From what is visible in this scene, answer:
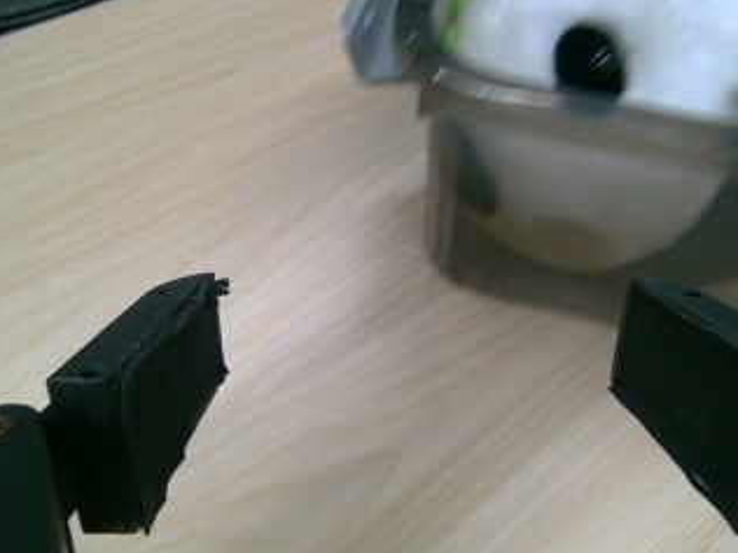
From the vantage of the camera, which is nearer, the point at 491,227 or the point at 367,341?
the point at 491,227

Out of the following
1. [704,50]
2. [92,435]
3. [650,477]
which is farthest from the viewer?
[650,477]

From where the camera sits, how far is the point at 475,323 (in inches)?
9.35

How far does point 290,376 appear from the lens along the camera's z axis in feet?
0.74

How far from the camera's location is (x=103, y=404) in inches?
2.51

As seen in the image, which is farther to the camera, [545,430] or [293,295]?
[293,295]

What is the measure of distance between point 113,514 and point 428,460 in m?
0.16

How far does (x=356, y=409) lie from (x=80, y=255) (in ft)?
0.53

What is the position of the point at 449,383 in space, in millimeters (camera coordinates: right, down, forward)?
(36, 48, 224)

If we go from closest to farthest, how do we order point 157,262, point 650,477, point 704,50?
point 704,50
point 650,477
point 157,262

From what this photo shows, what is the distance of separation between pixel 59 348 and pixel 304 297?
0.374 ft

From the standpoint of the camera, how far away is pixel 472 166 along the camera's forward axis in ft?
0.60

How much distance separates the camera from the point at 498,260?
0.23m

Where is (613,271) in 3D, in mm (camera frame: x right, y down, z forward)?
(99, -2, 204)

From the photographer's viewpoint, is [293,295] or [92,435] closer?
[92,435]

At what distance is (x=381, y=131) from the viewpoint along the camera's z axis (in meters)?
0.29

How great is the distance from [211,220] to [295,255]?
0.05 m

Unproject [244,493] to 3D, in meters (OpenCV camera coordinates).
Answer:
(-0.050, 0.087, 0.203)

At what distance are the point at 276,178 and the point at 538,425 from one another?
18.1cm

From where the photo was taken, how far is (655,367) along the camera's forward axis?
0.08m

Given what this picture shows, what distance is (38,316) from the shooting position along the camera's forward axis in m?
0.24

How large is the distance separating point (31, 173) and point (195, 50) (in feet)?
0.41

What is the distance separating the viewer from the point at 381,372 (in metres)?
0.23
